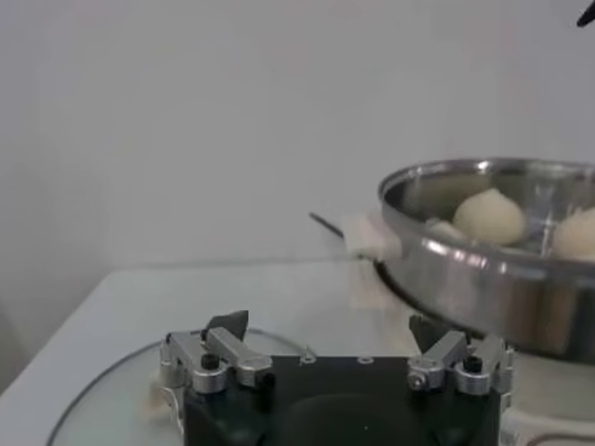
Seen from the camera, pixel (393,98) lies at a depth of 60.7 cm.
Looking through the camera, pixel (182,136) is about 62.6 cm away.
Between pixel (270,36) and pixel (35,247), the lens is nearest to pixel (270,36).
